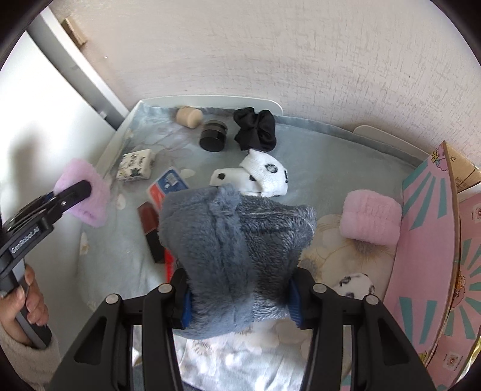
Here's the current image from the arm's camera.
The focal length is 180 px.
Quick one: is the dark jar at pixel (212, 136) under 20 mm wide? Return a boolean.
False
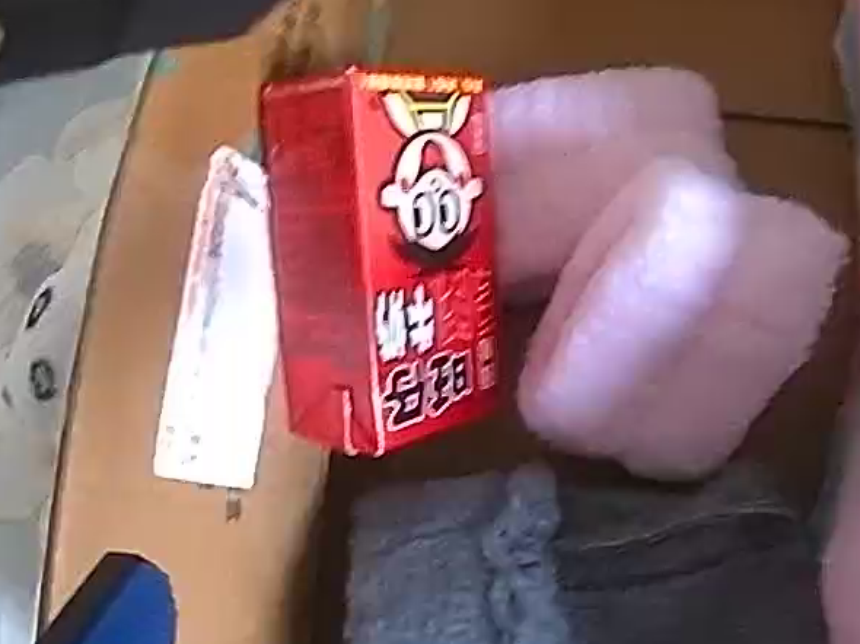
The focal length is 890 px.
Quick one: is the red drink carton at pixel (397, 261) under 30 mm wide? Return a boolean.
False
